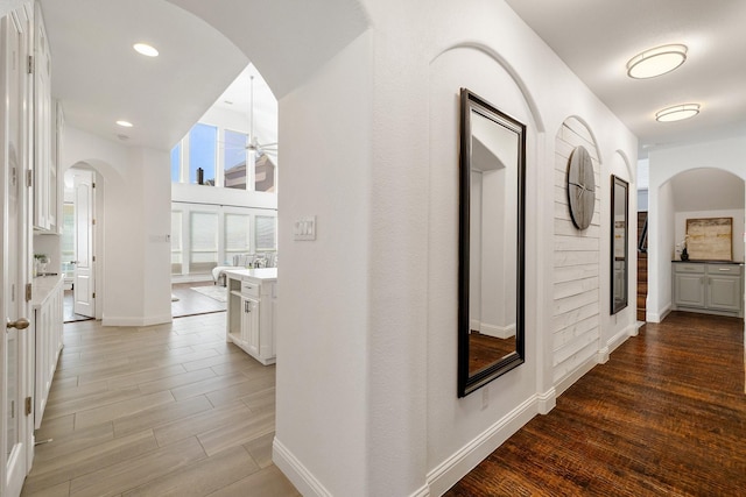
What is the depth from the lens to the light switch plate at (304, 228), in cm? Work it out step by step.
Edges: (304, 216), (304, 241)
Real size parallel to the image plane ≈ 12.4 cm
Size in pixels = 241 − 216 = 25 px
Focal length ≈ 350 px
Distance from the camera = focal length × real size ÷ size in pixels = 350 × 12.4 ÷ 25 = 173.6 cm
